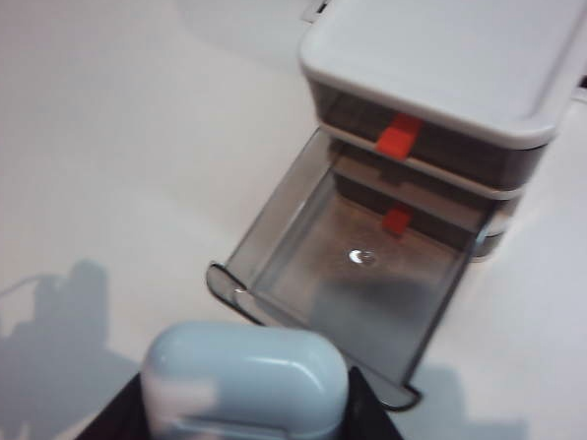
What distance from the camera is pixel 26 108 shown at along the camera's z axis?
0.500 m

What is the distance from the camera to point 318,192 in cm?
37.9

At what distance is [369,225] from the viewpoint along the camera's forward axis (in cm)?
35.6

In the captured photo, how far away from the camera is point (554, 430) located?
0.273 m

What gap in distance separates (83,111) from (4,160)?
9.5 cm

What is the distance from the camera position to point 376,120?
0.246 meters

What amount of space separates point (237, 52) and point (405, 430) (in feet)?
1.256

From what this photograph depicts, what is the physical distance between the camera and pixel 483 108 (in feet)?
0.659

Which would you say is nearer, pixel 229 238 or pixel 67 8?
pixel 229 238

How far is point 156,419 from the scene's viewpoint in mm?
88

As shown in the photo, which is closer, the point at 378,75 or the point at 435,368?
the point at 378,75

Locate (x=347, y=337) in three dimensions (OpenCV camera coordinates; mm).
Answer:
(38, 84, 323)

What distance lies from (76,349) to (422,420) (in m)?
0.267

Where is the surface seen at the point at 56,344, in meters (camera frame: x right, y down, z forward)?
(-0.192, 0.101, 0.367)

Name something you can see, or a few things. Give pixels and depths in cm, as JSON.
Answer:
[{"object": "white earphone case", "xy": [243, 374], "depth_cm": 8.6}]

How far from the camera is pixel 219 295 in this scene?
0.255 metres

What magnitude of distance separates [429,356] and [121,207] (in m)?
0.293

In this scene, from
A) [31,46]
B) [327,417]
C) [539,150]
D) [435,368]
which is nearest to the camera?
[327,417]
